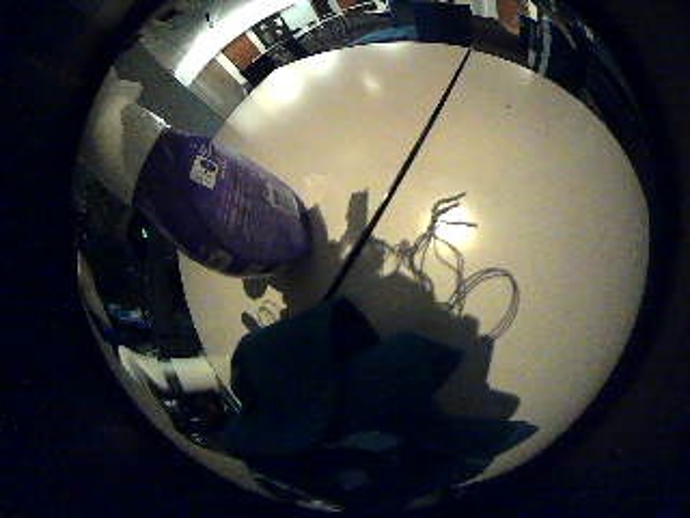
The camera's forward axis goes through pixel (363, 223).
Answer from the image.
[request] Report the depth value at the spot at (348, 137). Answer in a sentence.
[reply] The range from the camera to the spot at (348, 137) is 18.9 centimetres.
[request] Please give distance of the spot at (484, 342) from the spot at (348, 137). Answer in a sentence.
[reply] Between the spot at (484, 342) and the spot at (348, 137), the distance is 25.6 centimetres.
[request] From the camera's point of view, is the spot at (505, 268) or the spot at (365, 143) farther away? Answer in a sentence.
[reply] Out of the spot at (365, 143) and the spot at (505, 268), the one further from the camera is the spot at (365, 143).
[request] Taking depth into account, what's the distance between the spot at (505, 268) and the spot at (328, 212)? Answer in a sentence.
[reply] The spot at (328, 212) lies at a distance from the spot at (505, 268) of about 17.4 centimetres.
